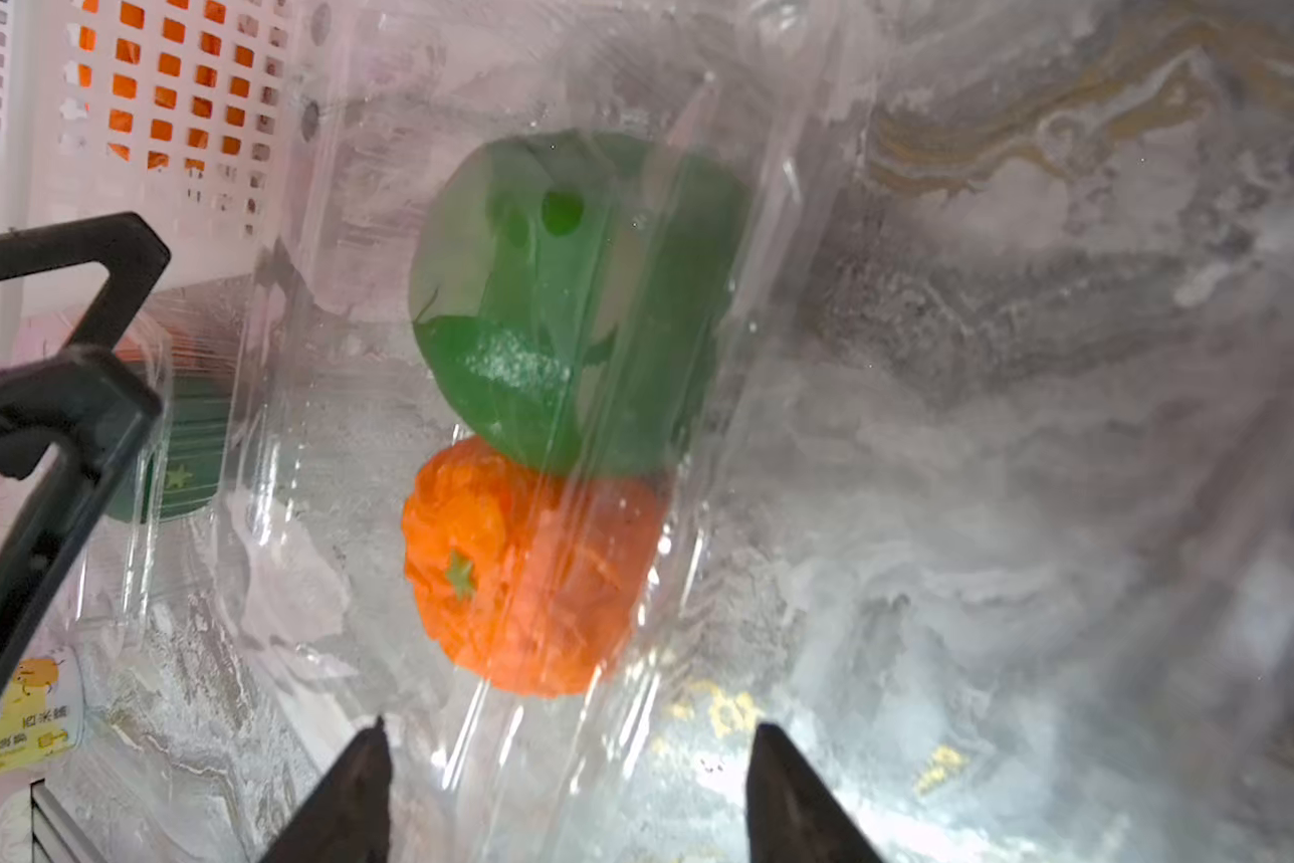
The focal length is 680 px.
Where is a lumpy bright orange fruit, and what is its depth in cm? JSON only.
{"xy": [527, 553], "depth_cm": 14.3}
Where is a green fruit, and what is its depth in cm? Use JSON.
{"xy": [581, 230], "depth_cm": 12.4}
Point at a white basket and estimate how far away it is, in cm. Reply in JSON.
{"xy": [98, 58], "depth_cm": 21.1}
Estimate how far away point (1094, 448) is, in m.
0.117
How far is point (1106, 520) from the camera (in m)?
0.116
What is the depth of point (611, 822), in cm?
18.7
